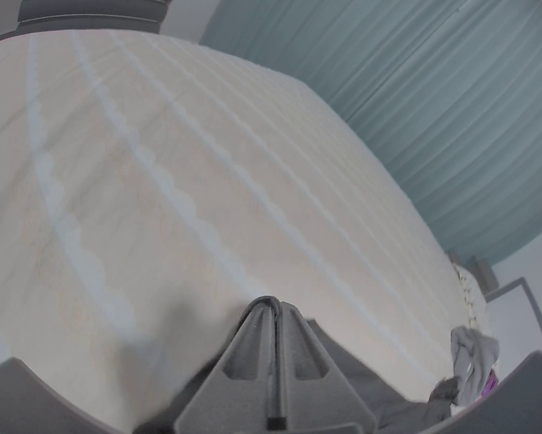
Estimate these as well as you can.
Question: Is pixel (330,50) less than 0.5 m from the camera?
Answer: no

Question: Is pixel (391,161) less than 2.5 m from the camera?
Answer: yes

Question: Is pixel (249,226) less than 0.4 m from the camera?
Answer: yes

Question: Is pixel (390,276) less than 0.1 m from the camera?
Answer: no

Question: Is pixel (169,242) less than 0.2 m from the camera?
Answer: yes

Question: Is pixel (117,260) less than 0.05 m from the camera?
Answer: no

